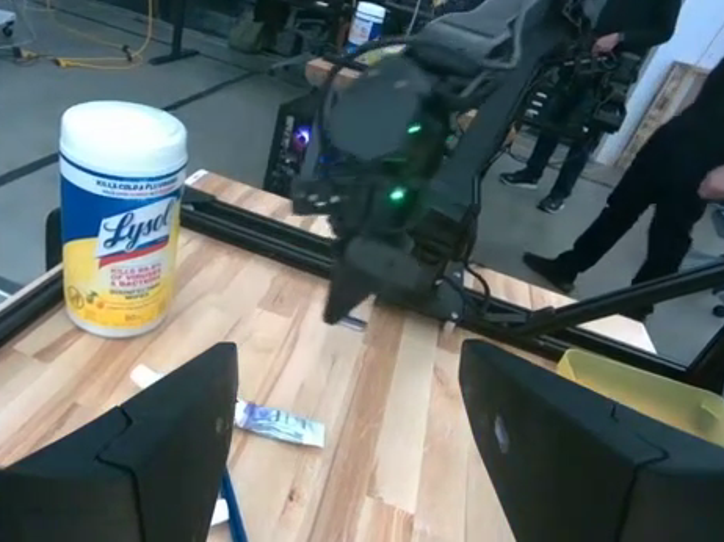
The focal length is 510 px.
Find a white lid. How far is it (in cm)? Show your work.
Pixel: (123, 137)
Edges: (62, 132), (185, 143)
Span in the image = sqrt((185 - 62)^2 + (143 - 132)^2) = 123 px
Physical span ≈ 10.0 cm
Depth = focal length * physical span / span in the image = 510 * 10.0 / 123 = 41.5 cm
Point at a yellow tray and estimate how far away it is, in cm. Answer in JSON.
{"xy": [684, 406], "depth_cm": 57.0}
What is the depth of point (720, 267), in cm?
54.3
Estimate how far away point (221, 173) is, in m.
2.936
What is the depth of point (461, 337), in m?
0.653
